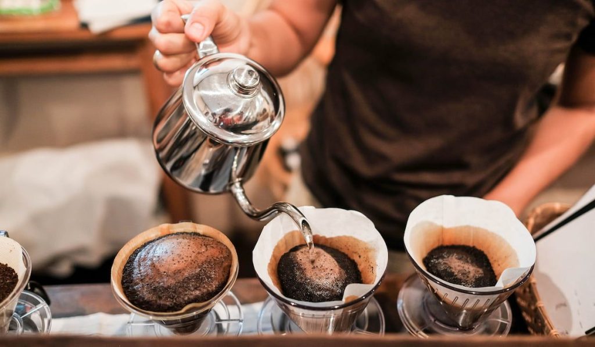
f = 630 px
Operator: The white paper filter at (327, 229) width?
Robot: 11.1 cm
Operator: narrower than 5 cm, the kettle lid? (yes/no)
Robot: no
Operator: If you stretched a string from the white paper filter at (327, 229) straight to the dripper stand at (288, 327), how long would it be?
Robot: 9.5 cm
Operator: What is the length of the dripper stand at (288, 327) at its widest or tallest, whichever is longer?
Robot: 11.5 cm
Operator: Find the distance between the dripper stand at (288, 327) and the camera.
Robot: 56.1 cm
